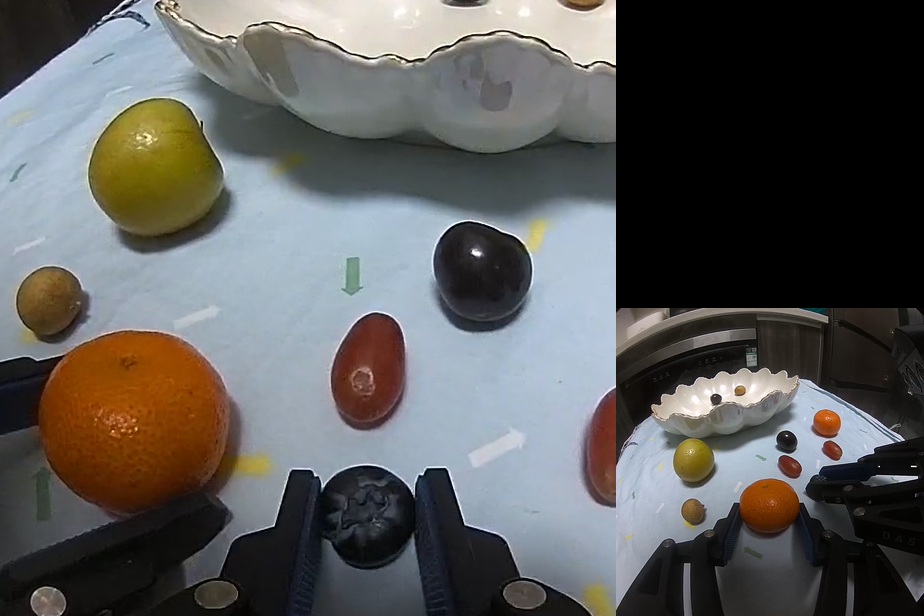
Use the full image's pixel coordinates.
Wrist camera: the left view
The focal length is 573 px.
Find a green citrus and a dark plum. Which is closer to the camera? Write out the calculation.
Green citrus: at (156, 179), depth ≈ 16.6 cm
Dark plum: at (482, 271), depth ≈ 14.4 cm
Compare the depths: 14.4 < 16.6
Closer to the camera: dark plum
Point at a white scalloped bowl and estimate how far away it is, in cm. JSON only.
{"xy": [452, 103], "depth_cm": 14.8}
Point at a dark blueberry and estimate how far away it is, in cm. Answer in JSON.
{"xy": [366, 515], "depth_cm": 11.2}
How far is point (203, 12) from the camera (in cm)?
22.6
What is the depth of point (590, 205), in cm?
18.2
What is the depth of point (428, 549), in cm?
9.7
